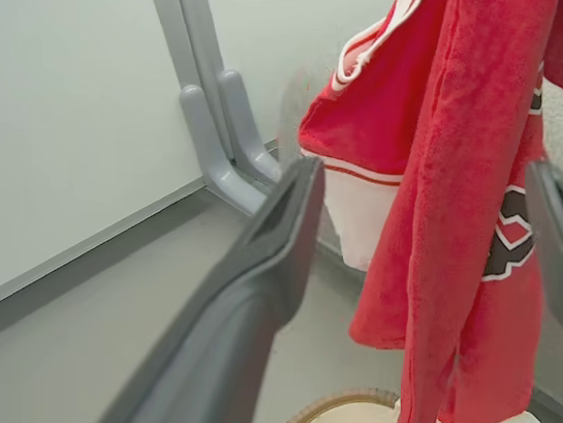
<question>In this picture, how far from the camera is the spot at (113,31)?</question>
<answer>approx. 30.1 in</answer>
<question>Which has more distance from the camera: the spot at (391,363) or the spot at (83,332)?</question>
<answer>the spot at (83,332)</answer>
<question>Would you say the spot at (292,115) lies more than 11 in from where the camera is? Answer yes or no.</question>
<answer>yes</answer>
